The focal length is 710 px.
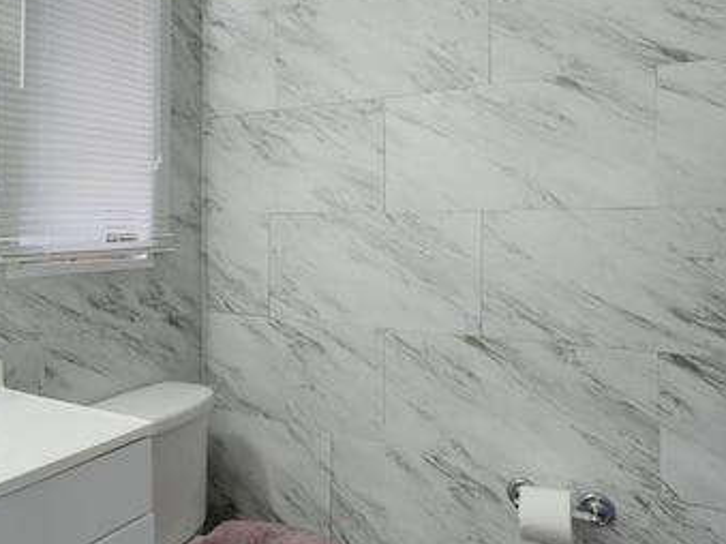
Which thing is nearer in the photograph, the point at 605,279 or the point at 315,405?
the point at 605,279

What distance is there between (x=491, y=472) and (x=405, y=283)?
1.69ft

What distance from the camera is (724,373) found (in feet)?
5.57

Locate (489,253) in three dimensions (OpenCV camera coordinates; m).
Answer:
(0.31, -0.05, 1.87)

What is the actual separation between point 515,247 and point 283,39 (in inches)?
35.7

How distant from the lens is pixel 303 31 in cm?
206

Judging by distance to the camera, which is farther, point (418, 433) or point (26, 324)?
point (418, 433)

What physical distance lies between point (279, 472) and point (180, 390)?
0.41 metres

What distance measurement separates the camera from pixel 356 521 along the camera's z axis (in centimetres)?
207

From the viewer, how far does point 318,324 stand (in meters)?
2.09

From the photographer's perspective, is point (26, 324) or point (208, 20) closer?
point (26, 324)

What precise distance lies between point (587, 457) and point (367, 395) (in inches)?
22.1

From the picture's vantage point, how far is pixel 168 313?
83.2 inches

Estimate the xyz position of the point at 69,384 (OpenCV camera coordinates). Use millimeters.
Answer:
(-764, 294, 1781)

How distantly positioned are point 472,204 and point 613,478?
72 centimetres

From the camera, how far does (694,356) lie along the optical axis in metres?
1.72

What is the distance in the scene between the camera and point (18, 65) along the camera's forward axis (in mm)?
1580

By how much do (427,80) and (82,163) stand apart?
3.10 feet

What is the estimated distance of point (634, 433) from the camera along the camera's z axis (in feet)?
5.83

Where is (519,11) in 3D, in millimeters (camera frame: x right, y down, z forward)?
(380, -649, 1808)

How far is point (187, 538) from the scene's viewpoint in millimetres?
1914
